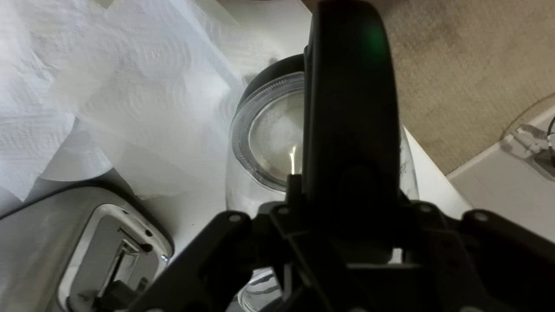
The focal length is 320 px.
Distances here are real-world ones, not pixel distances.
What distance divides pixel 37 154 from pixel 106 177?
7.6 cm

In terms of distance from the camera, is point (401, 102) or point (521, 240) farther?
point (401, 102)

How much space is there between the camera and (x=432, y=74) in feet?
4.045

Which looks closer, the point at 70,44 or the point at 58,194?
the point at 70,44

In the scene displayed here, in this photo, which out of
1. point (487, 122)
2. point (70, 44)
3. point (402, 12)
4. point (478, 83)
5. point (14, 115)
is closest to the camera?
point (70, 44)

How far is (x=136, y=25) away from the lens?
0.977 feet

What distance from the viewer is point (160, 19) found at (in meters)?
0.295

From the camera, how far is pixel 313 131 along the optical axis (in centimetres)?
12.8

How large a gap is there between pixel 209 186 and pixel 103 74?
18.4cm

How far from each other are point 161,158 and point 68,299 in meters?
0.172

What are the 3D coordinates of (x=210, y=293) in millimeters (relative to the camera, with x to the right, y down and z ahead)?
(-20, 39, 92)

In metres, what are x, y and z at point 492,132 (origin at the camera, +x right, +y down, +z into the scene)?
(0.953, -0.114, 1.423)

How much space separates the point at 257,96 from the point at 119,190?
1.040 ft

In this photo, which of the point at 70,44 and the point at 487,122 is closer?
the point at 70,44

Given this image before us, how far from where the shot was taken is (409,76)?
1.234 metres

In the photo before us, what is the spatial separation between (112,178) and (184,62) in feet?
0.643

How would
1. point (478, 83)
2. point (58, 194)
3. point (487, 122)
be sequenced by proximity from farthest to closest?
point (487, 122)
point (478, 83)
point (58, 194)

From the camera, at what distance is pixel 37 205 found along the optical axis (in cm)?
40.6

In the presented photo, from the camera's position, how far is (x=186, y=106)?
35.0cm

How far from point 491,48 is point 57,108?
1377 millimetres

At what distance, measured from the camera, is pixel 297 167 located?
0.699ft

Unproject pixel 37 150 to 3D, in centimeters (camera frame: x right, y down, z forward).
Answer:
(-27.5, -0.8, 36.2)

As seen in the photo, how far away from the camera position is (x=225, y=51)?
12.14 inches
